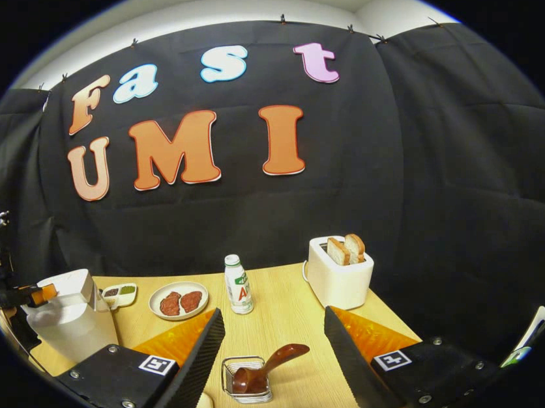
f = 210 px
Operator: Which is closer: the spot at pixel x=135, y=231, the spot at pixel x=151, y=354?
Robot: the spot at pixel x=151, y=354
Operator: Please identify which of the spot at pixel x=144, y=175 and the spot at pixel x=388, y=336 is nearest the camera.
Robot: the spot at pixel x=388, y=336
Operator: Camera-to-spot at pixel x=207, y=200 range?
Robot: 0.721 m
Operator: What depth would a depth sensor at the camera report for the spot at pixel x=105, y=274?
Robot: 0.751 m
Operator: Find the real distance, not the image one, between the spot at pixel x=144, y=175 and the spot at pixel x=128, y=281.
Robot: 0.508 m
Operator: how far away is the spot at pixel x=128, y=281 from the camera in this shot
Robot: 0.671 m
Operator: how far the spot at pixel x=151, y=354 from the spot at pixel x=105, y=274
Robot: 1.093 m
